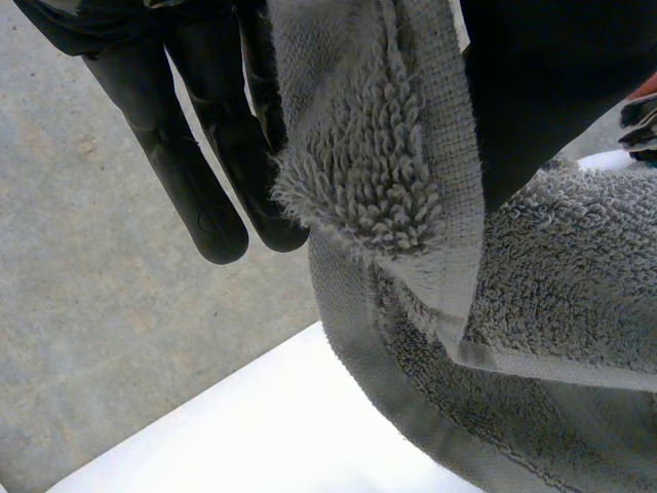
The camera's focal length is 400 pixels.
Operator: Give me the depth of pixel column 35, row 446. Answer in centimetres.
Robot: 57.6
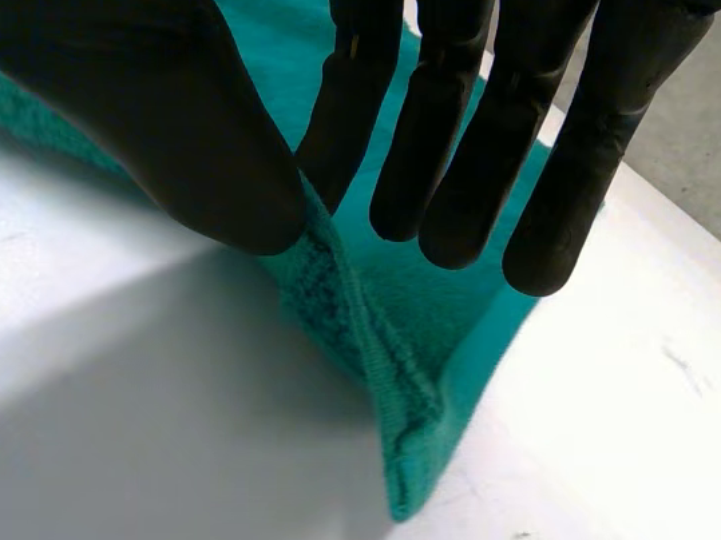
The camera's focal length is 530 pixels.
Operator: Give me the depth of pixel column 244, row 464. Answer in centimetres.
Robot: 13.1
